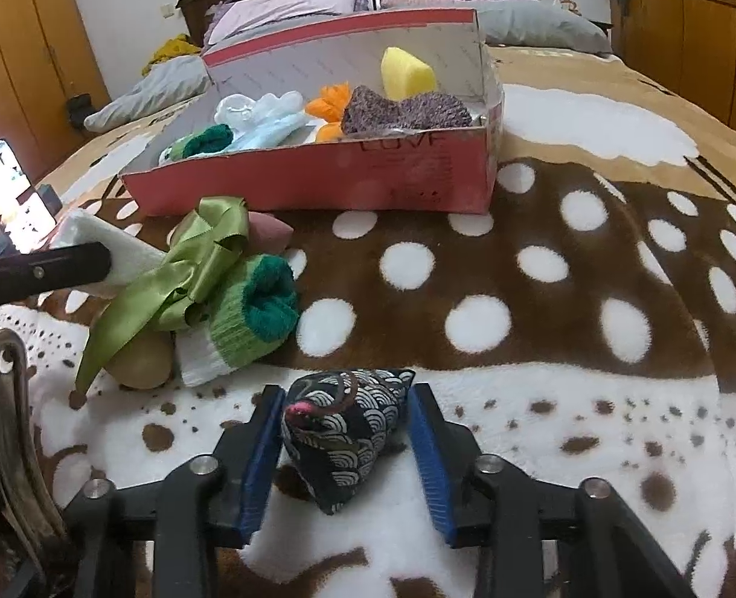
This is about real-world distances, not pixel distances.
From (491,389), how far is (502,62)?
63.4 centimetres

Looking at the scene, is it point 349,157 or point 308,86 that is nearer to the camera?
point 349,157

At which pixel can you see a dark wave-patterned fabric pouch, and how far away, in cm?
(343,431), 9.7 cm

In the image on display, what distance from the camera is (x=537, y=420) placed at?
0.110 m

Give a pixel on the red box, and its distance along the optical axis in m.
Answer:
[325,177], 0.200 m

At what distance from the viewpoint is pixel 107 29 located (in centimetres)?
162.0

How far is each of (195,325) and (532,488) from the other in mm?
136

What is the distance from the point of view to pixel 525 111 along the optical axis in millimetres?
306

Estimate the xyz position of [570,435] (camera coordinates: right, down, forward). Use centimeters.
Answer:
(6.7, 4.4, 10.3)

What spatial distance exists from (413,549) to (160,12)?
9.233 feet

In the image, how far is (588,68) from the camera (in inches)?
19.35

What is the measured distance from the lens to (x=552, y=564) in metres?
0.080

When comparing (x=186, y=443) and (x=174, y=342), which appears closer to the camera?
(x=186, y=443)

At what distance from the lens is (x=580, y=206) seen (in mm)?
177

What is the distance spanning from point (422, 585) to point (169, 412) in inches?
4.90

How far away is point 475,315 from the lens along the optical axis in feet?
0.480

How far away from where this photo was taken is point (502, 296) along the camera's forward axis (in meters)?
0.151

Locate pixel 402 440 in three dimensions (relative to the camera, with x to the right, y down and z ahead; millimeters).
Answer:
(12, 47, 118)

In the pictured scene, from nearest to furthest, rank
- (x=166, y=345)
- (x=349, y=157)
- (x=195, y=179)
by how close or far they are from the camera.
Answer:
(x=166, y=345)
(x=349, y=157)
(x=195, y=179)
